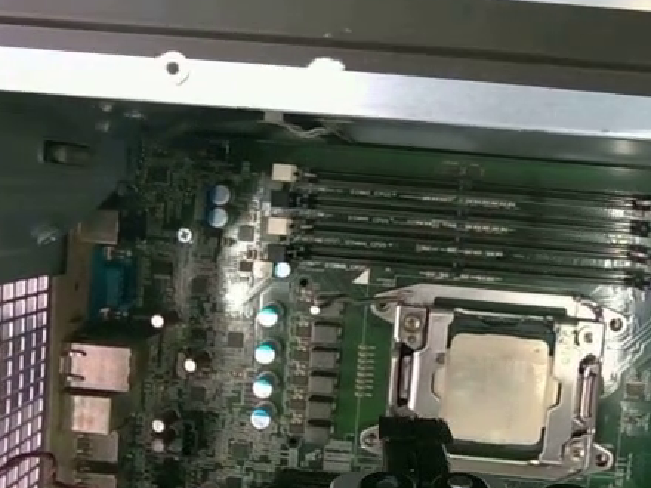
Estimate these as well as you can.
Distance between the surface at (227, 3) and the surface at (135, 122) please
around 12.2 cm
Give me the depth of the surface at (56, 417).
around 22.8 cm
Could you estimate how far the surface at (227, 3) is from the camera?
around 8.7 cm
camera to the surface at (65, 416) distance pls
around 23.0 cm
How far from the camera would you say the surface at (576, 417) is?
around 22.9 cm
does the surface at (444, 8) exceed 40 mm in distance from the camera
yep
